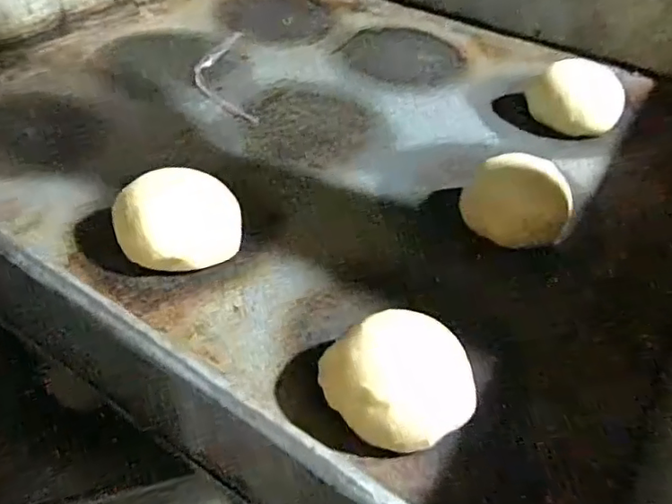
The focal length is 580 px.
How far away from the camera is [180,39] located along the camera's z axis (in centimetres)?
39.9

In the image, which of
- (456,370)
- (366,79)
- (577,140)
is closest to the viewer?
(456,370)

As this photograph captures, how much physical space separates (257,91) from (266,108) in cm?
1.9

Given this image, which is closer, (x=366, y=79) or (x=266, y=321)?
(x=266, y=321)

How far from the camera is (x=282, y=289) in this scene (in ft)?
0.799

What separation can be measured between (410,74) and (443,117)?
57 mm

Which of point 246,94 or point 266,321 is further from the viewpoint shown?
point 246,94

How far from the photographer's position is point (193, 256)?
9.49 inches

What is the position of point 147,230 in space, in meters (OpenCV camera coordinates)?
(-0.077, -0.009, 0.230)

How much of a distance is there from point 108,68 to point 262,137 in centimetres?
12.3

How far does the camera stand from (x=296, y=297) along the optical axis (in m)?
0.242

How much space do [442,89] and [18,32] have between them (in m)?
0.279

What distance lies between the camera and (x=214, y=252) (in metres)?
0.248

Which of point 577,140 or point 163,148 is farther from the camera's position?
point 577,140

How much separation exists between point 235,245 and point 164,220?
0.034 meters

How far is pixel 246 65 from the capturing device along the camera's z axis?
0.382 m

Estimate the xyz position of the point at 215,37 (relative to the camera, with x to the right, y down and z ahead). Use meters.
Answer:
(-0.086, -0.153, 0.410)

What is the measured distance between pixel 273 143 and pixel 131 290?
12.7 centimetres

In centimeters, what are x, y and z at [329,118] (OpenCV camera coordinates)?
(-0.4, -7.9, 34.8)

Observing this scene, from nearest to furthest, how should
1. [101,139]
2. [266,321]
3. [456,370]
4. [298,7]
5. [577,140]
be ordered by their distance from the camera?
[456,370], [266,321], [101,139], [577,140], [298,7]

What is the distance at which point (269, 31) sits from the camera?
42.1 cm

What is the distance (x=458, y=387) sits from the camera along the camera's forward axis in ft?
0.653

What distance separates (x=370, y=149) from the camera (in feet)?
1.074
